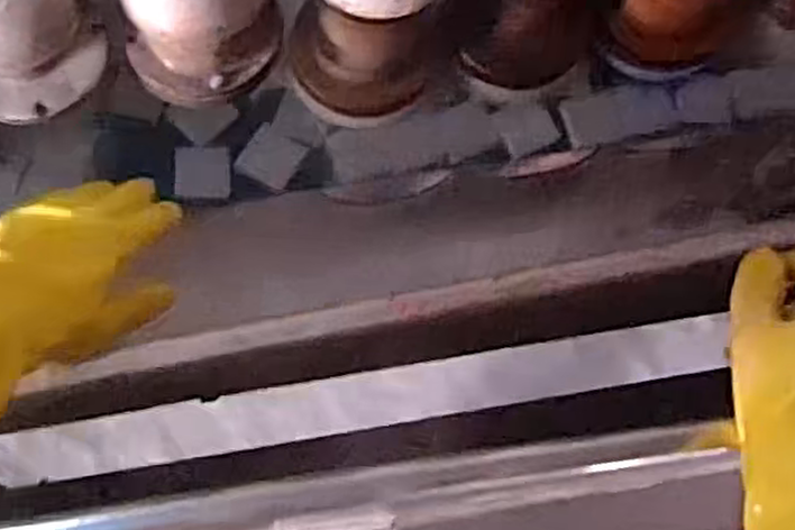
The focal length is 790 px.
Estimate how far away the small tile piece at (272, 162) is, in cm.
70.0
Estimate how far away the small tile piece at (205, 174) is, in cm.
69.4
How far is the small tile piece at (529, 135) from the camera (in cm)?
70.0
